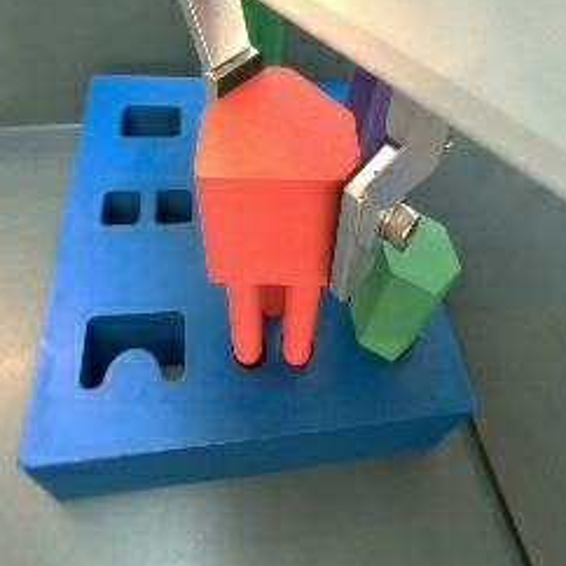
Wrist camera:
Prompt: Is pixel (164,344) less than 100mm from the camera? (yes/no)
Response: no

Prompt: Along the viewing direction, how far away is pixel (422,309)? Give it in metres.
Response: 0.176m

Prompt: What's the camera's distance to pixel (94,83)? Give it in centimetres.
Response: 28.3cm

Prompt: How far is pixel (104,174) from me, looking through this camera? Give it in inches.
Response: 9.4in

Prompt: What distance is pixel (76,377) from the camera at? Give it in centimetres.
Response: 17.6cm

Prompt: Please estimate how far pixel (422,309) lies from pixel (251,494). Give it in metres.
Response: 0.124m

